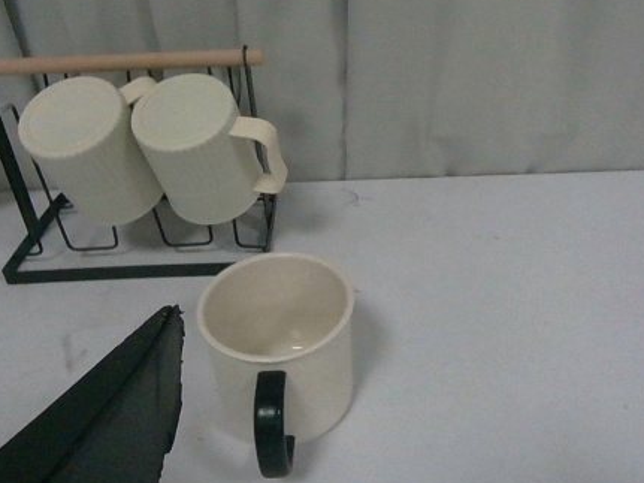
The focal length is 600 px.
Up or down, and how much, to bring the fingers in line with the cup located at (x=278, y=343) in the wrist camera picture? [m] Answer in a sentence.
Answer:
It's 0.243 metres down.
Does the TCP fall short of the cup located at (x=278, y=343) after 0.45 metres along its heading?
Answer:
No
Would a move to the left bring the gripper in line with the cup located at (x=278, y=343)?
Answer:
Yes
